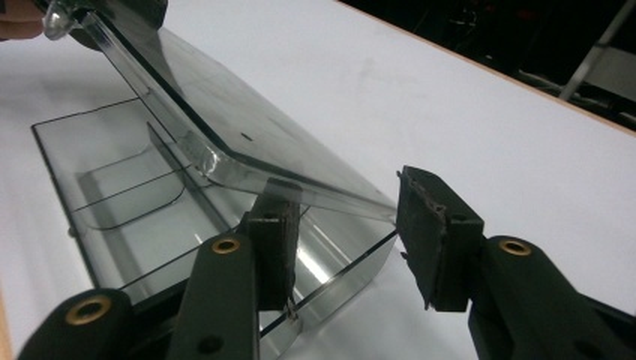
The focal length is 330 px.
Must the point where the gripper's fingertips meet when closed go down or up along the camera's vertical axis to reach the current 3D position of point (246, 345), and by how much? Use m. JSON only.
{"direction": "down", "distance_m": 0.018}

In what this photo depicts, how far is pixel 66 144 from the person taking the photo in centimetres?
20.7

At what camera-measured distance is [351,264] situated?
5.70 inches

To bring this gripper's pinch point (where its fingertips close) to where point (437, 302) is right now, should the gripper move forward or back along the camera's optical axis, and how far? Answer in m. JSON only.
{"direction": "back", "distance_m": 0.033}

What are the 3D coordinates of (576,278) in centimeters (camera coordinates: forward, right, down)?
(20.4, 16.3, 6.2)

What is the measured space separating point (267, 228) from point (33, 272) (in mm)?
174

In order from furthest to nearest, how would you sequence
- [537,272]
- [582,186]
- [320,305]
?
[582,186], [320,305], [537,272]

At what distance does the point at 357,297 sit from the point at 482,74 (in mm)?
362

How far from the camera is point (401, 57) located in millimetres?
427

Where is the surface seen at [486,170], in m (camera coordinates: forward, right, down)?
(0.274, 0.143, -0.008)

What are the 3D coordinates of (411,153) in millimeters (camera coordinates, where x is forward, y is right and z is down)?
(279, 81, -22)

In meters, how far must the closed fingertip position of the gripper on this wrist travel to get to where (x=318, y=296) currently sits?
0.049

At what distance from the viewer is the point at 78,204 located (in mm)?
203

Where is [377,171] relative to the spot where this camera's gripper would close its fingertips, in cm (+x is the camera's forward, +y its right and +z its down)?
(14.5, 3.8, -1.3)

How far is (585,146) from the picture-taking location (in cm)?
31.7

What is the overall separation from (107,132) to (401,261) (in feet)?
0.689

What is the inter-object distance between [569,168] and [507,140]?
5.5 cm

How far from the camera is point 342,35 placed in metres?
0.461

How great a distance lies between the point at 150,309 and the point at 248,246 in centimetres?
2.2

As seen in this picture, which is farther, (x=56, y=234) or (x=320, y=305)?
(x=56, y=234)

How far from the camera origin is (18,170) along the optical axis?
221 millimetres

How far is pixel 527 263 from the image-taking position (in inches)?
2.52

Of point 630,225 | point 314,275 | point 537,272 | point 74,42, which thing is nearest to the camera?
point 537,272

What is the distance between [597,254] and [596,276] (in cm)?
2.2

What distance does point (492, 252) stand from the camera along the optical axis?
0.068 metres

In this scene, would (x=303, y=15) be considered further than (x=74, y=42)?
Yes

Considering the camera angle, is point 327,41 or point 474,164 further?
point 327,41
